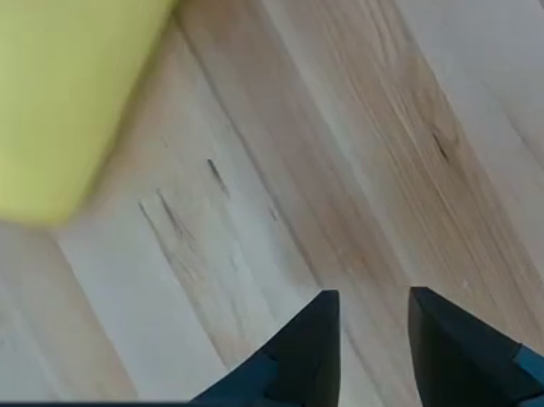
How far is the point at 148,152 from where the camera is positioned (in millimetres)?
206

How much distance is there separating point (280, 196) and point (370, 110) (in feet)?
0.160

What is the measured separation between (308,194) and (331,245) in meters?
0.022

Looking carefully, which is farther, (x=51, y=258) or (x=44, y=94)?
(x=51, y=258)

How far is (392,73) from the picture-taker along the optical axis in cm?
17.6

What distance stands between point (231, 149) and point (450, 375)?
0.458 feet

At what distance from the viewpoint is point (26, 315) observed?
0.747 ft

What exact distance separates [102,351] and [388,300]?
13.0 centimetres

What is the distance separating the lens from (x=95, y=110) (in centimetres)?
19.6

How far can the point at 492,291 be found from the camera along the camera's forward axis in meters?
0.169

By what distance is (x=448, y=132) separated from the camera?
0.171 meters

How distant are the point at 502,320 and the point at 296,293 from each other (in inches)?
3.20

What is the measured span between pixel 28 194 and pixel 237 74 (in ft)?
0.323

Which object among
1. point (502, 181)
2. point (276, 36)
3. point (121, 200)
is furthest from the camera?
point (121, 200)

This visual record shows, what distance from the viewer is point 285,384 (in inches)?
2.44

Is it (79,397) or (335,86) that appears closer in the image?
(335,86)

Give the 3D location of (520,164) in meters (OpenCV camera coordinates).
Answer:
(0.091, -0.015, 0.164)

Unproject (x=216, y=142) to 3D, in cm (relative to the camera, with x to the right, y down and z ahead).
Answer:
(-2.2, -2.5, 19.7)

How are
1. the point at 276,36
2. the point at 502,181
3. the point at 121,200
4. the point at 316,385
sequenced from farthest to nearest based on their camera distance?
the point at 121,200 > the point at 276,36 > the point at 502,181 > the point at 316,385

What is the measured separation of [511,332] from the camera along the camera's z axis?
0.167m

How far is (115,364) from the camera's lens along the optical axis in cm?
21.6

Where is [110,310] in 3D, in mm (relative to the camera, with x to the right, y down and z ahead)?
(-71, 48, 215)

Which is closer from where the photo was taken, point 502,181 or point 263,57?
point 502,181
